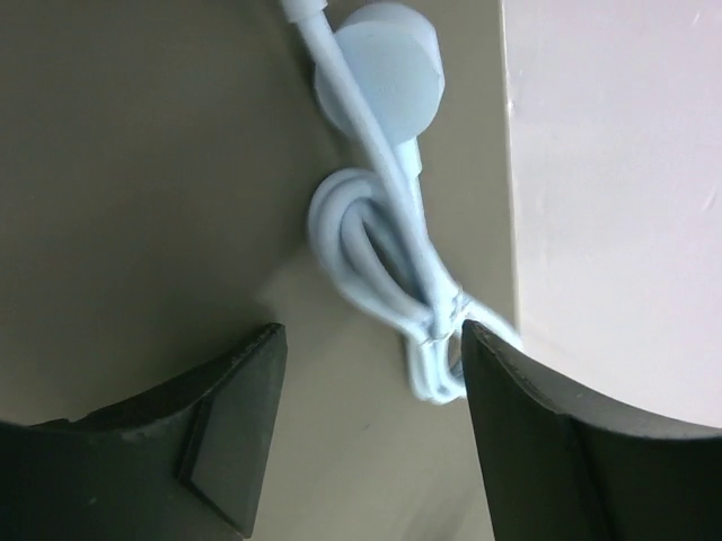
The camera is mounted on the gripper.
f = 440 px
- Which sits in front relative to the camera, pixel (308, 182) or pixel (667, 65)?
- Pixel (308, 182) sits closer.
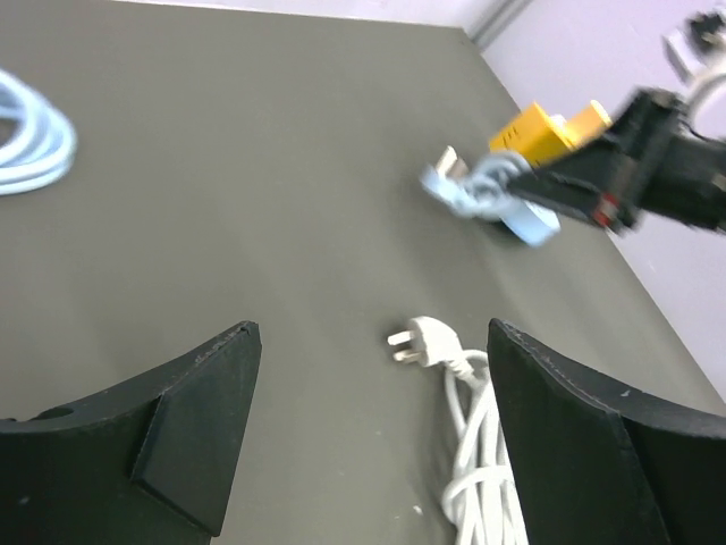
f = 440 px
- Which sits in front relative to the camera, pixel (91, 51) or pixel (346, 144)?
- Pixel (91, 51) sits closer.
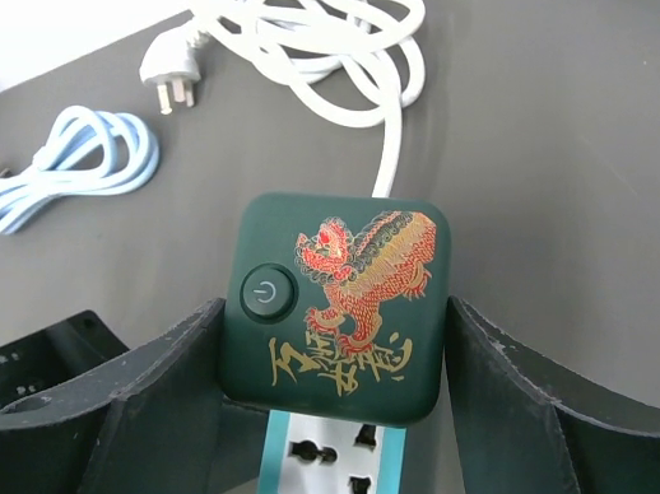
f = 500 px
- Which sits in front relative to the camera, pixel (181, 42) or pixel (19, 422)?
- Pixel (19, 422) sits closer.
